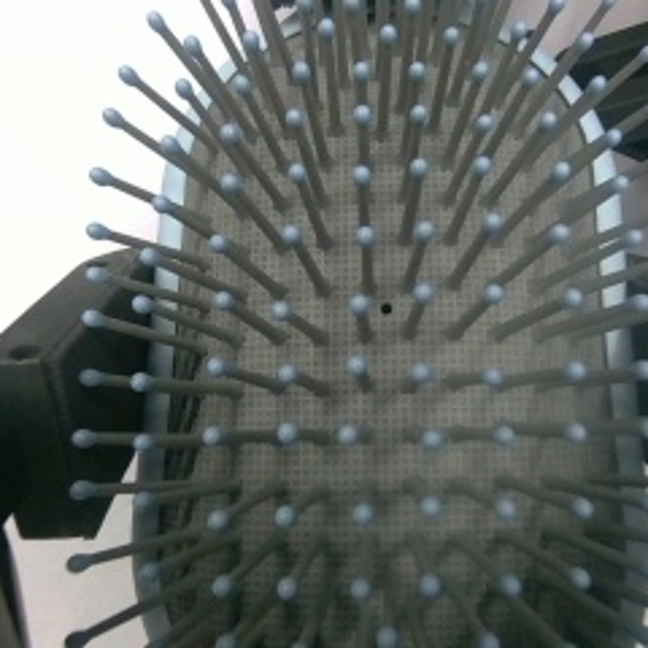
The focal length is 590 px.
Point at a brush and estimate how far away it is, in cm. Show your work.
Pixel: (390, 490)
Edges: (87, 324), (638, 324)
Size in the image = 638 - 87 = 551 px
Actual size ≈ 7.1 cm
Distance = focal length * actual size / size in the image = 590 * 7.1 / 551 = 7.6 cm
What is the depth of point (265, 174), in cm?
8.5
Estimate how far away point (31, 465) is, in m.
0.068
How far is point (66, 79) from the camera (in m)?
0.163
